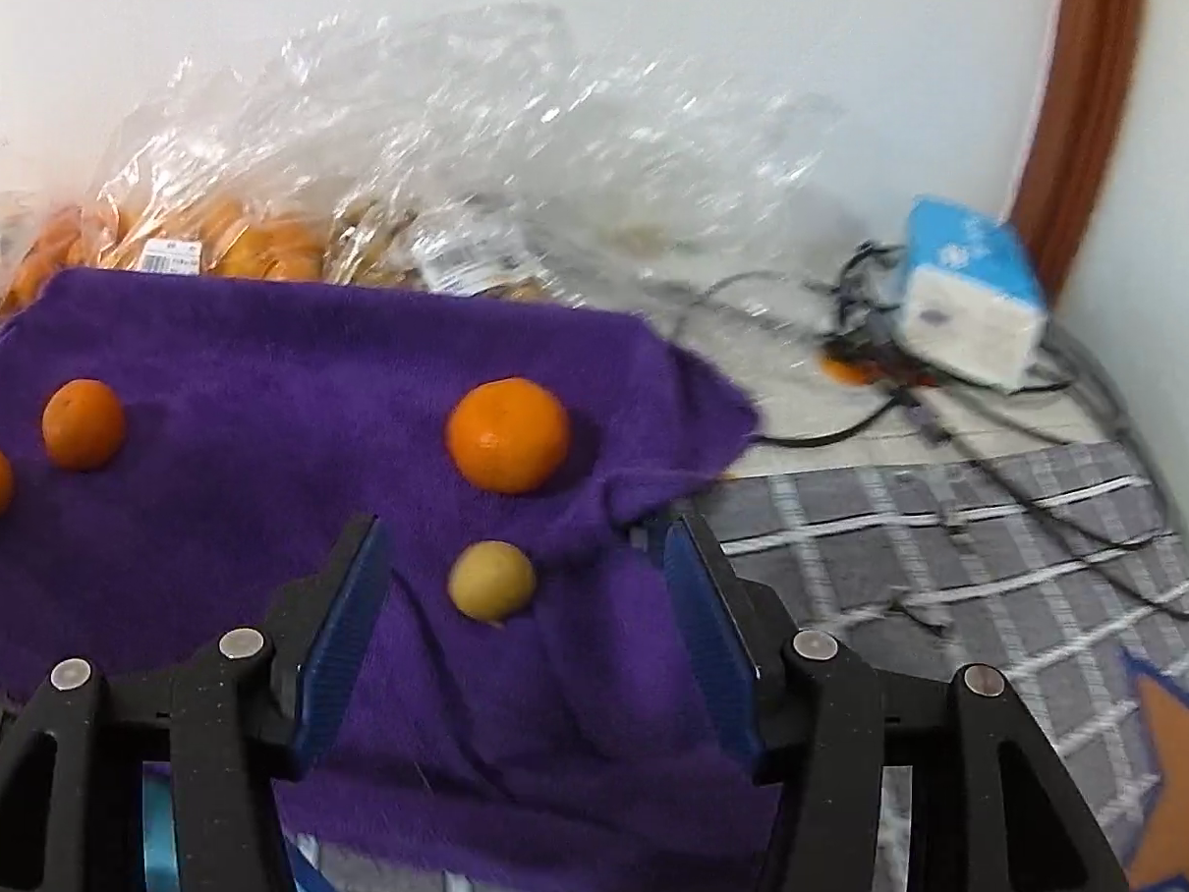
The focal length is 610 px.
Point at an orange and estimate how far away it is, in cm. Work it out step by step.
Location: (507, 432)
Edge pixels: (465, 478), (550, 393)
Size in the image = √((550 − 465)² + (478 − 393)²) = 120 px
Actual size ≈ 4.2 cm
Depth = focal length × actual size / size in the image = 610 × 4.2 / 120 = 21.4 cm
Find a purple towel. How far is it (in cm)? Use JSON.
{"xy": [545, 752], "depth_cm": 14.4}
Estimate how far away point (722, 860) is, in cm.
10.1
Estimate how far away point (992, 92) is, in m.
0.329
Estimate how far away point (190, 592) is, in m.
0.175
